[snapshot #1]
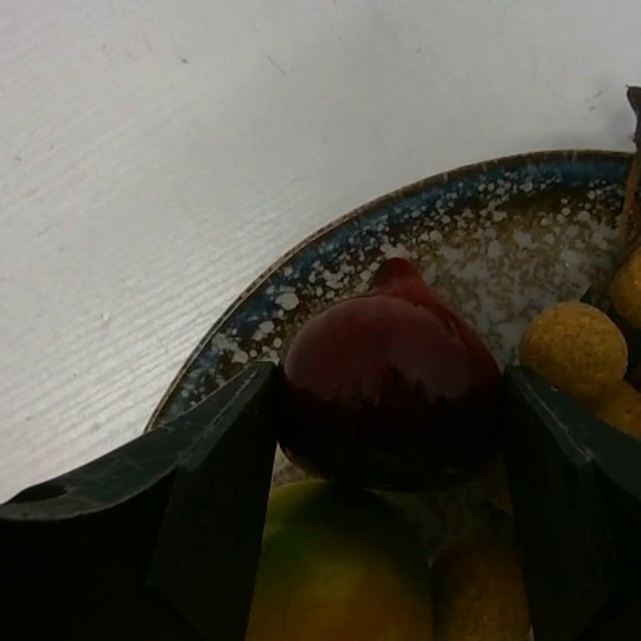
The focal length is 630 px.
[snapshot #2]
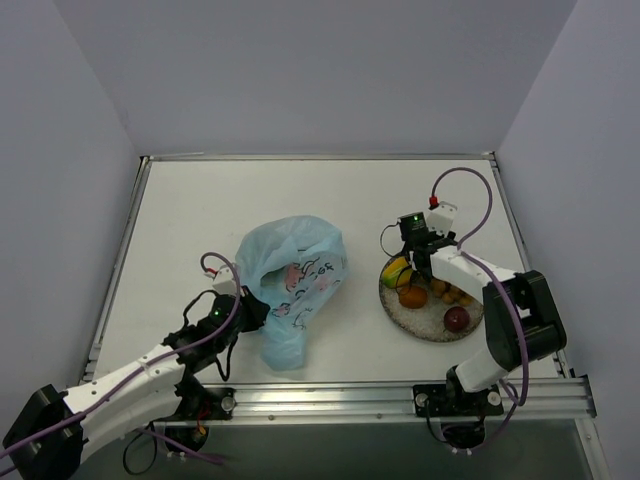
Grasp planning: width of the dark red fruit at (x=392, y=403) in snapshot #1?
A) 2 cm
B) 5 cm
B

